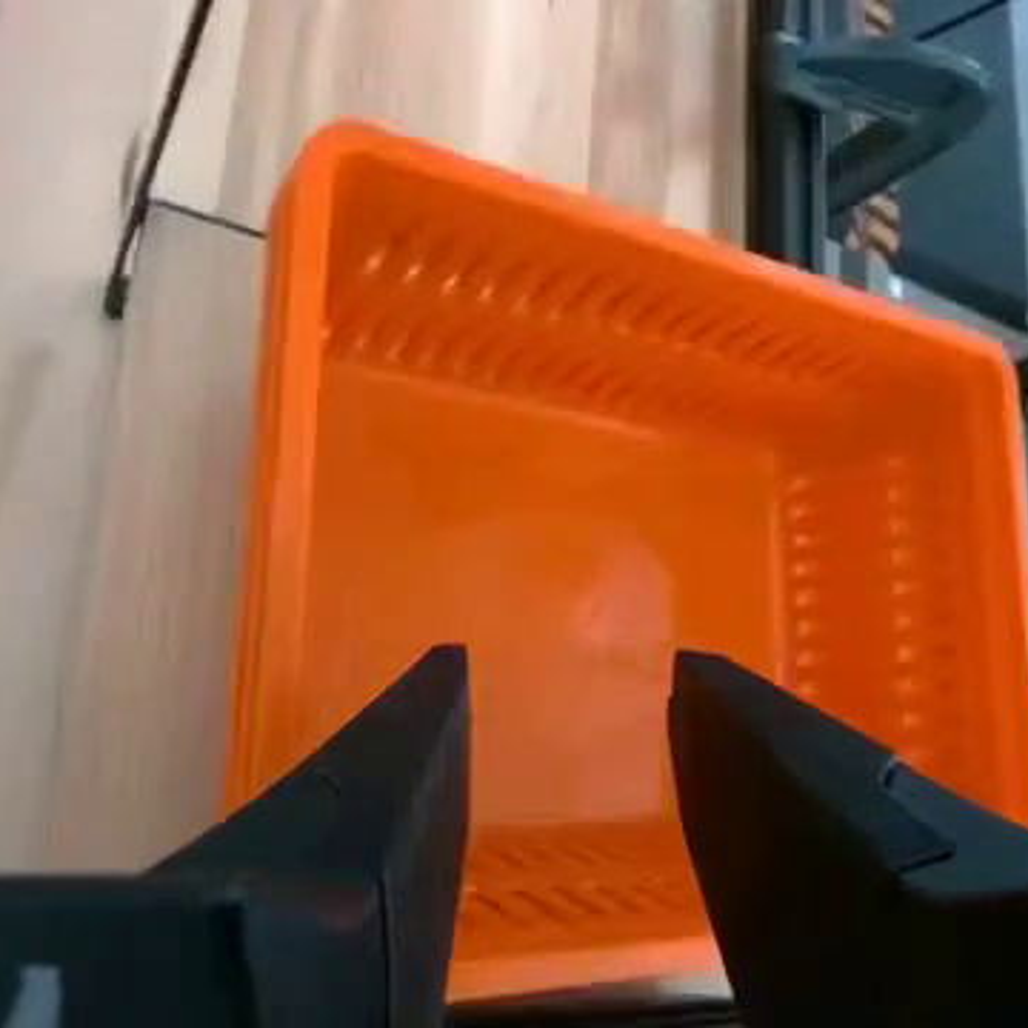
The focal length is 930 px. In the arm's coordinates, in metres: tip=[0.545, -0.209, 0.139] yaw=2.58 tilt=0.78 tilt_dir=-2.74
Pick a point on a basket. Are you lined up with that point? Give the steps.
Basket: pixel (629, 446)
Going straight down, the gripper lands at: (260, 723)
Gap right in the image ≈ 0.067 m
Gap up in the image ≈ 0.064 m
Image right, in the arm's axes = (cos(yaw), sin(yaw)) = (cos(2.58), sin(2.58)) = (-0.846, 0.533)
Image up, in the arm's axes = (-sin(yaw), cos(yaw)) = (-0.533, -0.846)
Move = gap right × image right + gap up × image up = 0.067 × (-0.846, 0.533) + 0.064 × (-0.533, -0.846) = (-0.091, -0.018) m
New position = tip + move = (0.545, -0.209) + (-0.091, -0.018) = (0.454, -0.227) m
Length of the move = √((-0.091)² + (-0.018)²) = 0.093 m
Lined up (within 0.02 m)? 0.093 ≥ 0.02, so no
